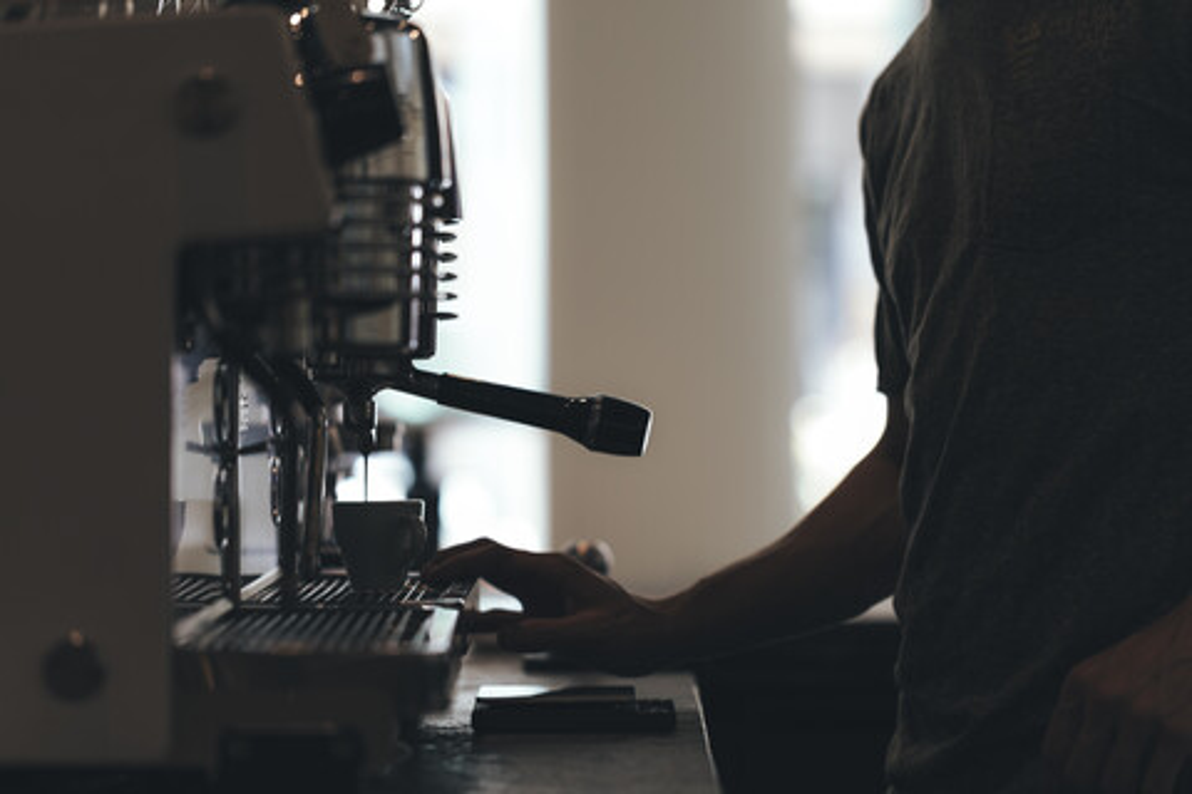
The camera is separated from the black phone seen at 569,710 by 1.5 m.
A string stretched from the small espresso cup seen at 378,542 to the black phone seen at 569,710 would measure 0.2 m.
